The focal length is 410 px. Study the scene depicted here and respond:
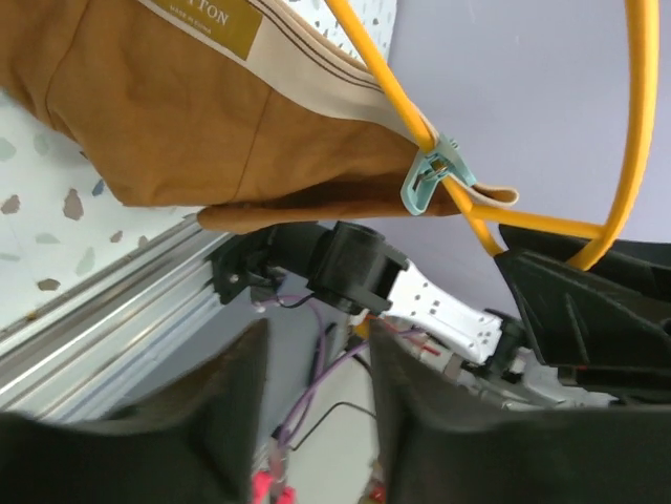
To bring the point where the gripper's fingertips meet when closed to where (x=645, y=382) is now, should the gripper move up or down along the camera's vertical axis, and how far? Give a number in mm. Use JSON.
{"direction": "down", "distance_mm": 40}

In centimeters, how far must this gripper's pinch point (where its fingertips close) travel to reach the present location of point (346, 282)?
25.4

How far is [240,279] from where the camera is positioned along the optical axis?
43.8 centimetres

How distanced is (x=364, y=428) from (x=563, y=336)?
2422mm

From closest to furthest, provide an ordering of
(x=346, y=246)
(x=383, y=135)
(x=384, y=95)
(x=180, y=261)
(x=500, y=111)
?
(x=384, y=95) → (x=383, y=135) → (x=180, y=261) → (x=346, y=246) → (x=500, y=111)

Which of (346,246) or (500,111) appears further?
(500,111)

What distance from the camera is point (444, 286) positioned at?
764mm

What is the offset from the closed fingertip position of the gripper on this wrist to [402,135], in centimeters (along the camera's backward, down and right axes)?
(-3.8, -7.9, 3.5)

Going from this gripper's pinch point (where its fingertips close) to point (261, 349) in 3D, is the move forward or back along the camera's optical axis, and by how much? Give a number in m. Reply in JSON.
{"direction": "back", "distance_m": 0.031}

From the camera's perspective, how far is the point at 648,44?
0.116 metres

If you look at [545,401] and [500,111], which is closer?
[545,401]

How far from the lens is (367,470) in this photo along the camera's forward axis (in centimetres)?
228.2

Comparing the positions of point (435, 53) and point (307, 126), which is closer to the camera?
point (307, 126)

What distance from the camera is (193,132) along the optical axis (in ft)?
0.652

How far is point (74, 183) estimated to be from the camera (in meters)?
0.242

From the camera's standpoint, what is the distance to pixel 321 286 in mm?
413

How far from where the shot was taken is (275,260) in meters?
0.457

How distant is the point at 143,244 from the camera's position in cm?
31.1

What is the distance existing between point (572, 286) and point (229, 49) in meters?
0.185

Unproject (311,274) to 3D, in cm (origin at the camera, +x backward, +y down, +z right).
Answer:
(-43.2, 2.0, -3.2)

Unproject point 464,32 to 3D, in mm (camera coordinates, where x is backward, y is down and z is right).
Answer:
(-547, -301, 166)

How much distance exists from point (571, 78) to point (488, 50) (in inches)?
4.43

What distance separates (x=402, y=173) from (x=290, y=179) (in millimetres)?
58

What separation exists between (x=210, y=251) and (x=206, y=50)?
245 millimetres

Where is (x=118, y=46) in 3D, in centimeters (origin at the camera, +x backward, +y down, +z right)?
(-16.8, -8.7, -9.3)

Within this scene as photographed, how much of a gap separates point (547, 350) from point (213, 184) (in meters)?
0.206

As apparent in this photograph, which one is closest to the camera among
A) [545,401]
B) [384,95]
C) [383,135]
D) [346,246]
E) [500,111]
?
[384,95]
